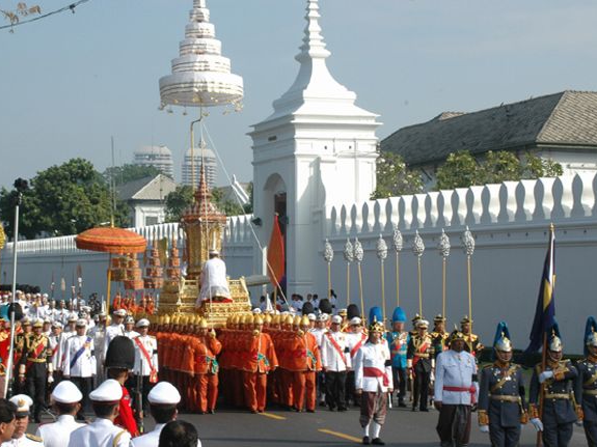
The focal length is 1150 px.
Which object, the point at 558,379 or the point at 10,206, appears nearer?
the point at 558,379

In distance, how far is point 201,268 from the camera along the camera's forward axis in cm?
2026

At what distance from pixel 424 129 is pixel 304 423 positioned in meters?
48.9

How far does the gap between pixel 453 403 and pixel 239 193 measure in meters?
15.5

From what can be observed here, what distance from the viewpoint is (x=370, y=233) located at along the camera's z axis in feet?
95.5

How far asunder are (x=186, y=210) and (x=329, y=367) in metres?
5.76

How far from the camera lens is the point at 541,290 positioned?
12635mm

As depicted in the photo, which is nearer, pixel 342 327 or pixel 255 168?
pixel 342 327

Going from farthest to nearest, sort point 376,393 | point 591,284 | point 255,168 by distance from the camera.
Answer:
point 255,168 → point 591,284 → point 376,393

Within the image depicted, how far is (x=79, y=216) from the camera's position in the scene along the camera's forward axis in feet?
235

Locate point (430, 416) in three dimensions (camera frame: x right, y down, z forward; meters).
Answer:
(1.93, 2.83, 16.81)

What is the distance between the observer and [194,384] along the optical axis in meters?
17.0

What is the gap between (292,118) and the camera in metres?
32.5

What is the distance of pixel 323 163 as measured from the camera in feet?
107

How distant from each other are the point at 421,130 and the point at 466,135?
786cm

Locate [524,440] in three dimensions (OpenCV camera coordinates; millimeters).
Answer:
(2783, 2669, 14162)

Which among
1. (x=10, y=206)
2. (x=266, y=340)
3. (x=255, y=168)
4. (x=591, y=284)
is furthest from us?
(x=10, y=206)

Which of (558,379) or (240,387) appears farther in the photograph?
(240,387)

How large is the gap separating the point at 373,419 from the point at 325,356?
3991 millimetres

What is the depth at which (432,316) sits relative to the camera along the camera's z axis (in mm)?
26688

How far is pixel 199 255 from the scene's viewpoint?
21307mm

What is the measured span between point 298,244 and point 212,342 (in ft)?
50.3

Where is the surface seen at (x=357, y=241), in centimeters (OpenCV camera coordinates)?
(140, 42, 2720)
